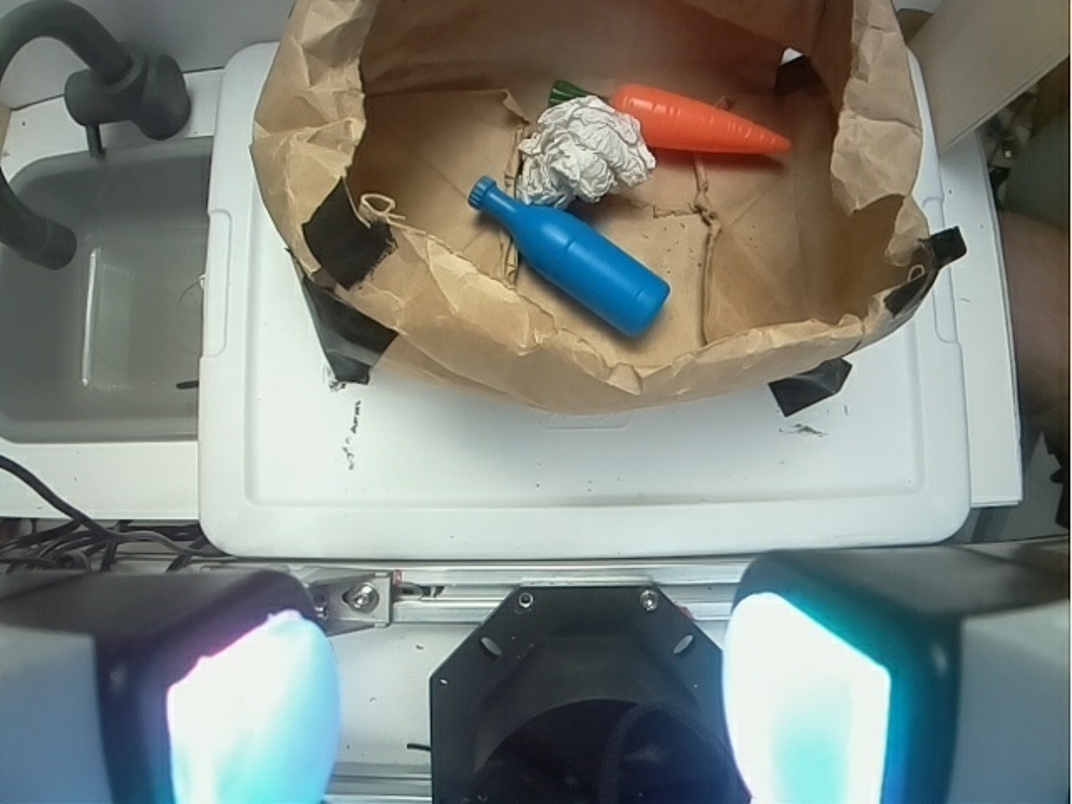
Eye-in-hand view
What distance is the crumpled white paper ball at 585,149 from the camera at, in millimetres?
260 millimetres

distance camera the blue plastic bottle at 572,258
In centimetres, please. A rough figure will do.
27 centimetres

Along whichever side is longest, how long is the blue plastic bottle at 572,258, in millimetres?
113 millimetres

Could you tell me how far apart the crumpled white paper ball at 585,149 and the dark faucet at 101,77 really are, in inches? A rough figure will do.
11 inches

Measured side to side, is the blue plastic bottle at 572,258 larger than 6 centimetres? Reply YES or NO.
NO

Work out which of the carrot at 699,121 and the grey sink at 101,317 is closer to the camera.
the carrot

